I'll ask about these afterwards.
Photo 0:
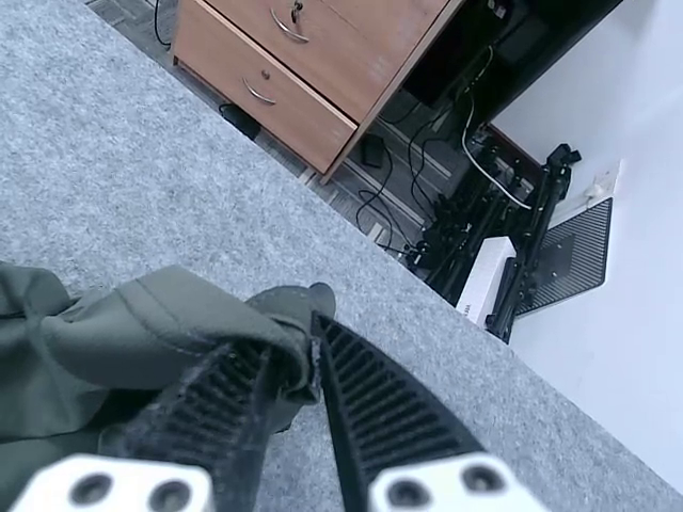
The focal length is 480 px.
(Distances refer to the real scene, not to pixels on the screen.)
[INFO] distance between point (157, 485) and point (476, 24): 1177mm.
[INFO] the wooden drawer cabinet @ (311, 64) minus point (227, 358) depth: 881mm.
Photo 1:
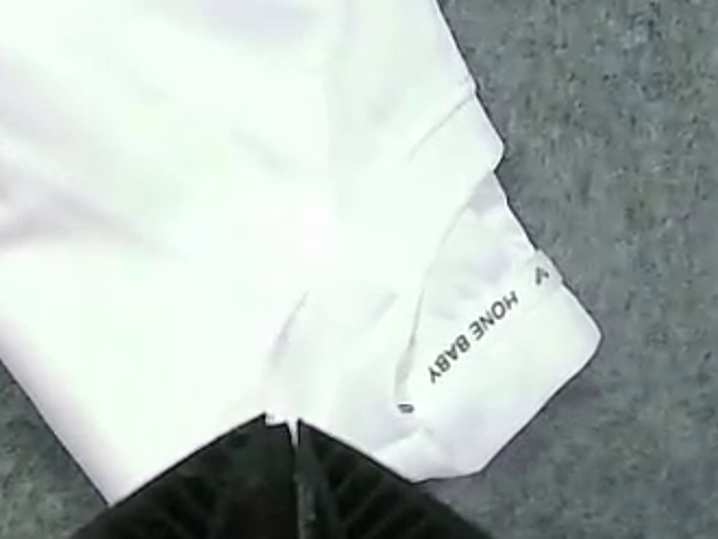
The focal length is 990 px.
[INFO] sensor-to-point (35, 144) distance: 217mm.
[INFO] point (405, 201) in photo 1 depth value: 246mm.
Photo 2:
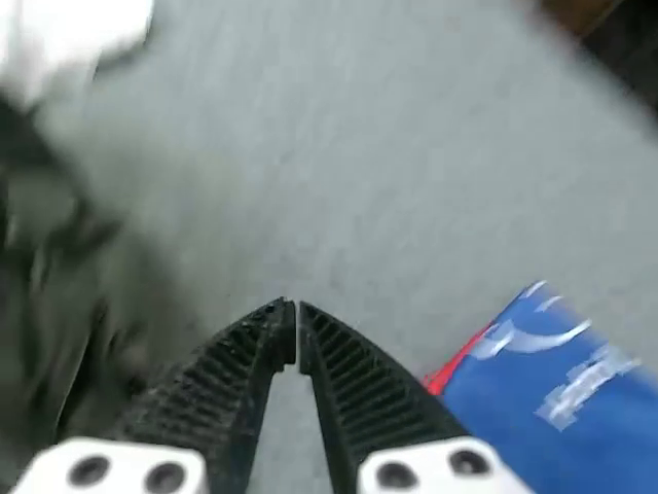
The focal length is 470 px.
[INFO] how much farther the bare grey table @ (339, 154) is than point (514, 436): 73mm.
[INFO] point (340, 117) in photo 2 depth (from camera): 363mm.
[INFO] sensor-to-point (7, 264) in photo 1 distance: 220mm.
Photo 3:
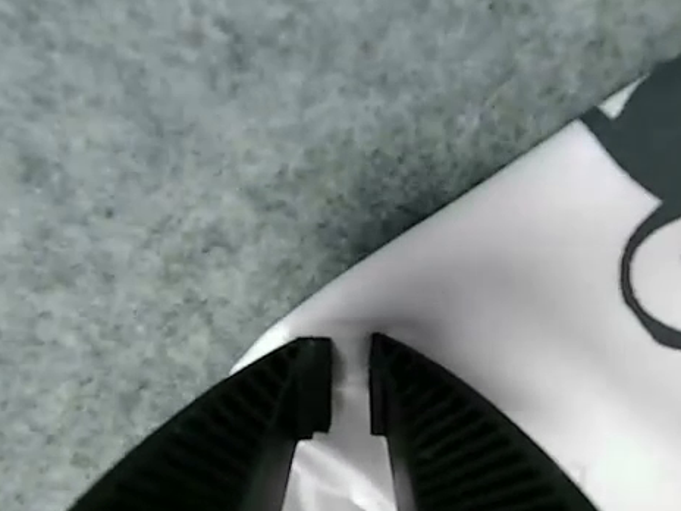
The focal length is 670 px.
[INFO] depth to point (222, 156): 111mm.
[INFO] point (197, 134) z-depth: 109mm.
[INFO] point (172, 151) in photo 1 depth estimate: 229mm.
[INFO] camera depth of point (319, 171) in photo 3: 113mm.
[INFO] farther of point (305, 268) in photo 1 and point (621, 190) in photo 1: Point (621, 190) in photo 1.
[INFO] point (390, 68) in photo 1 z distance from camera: 246mm.
